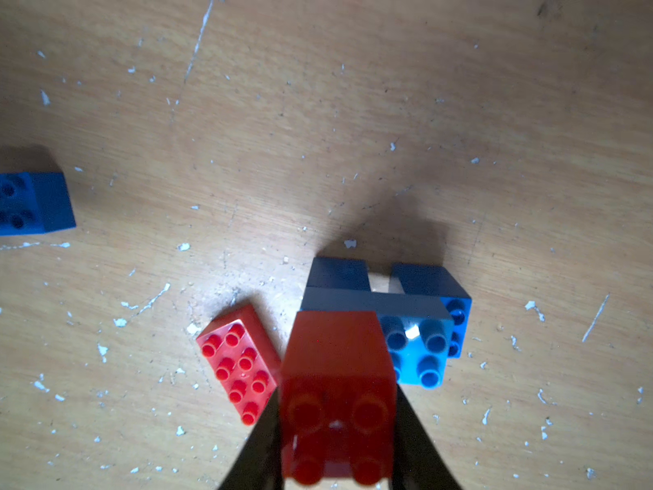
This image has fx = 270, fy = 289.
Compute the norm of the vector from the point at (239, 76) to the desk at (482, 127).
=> 5.3 inches
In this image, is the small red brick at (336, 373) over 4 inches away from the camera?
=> no
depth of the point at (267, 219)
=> 6.4 inches
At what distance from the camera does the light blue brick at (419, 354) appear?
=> 4.4 inches
